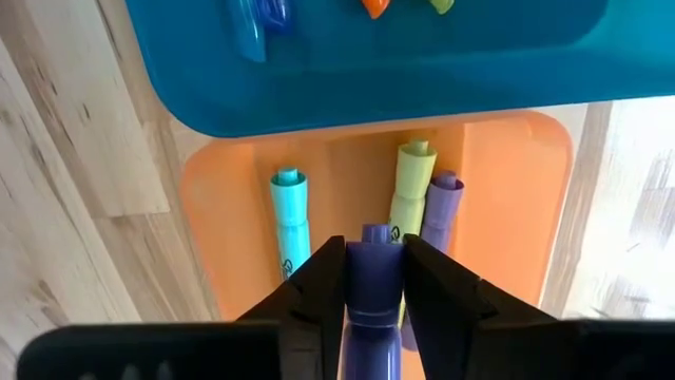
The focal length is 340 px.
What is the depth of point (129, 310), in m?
0.218
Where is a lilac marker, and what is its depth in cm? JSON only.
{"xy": [443, 216], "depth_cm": 17.6}
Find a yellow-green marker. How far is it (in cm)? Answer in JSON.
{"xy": [411, 195], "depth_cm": 17.2}
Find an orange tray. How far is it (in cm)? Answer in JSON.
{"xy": [496, 190], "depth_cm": 19.1}
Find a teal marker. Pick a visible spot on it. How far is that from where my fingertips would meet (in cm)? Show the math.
Where the fingertips would meet: at (378, 247), depth ≈ 10.9 cm
Teal marker: at (289, 222), depth ≈ 18.0 cm
Ahead = object depth - fingertip depth = 18.0 - 10.9 = 7.1 cm
Right of the fingertips ≈ -4.0 cm
Down from the fingertips ≈ -0.1 cm
Total distance = √(ahead² + right² + down²) = √(7.1² + (-4.0)² + (-0.1)²) = 8.1 cm
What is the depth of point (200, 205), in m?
0.187
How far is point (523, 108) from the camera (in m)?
0.103
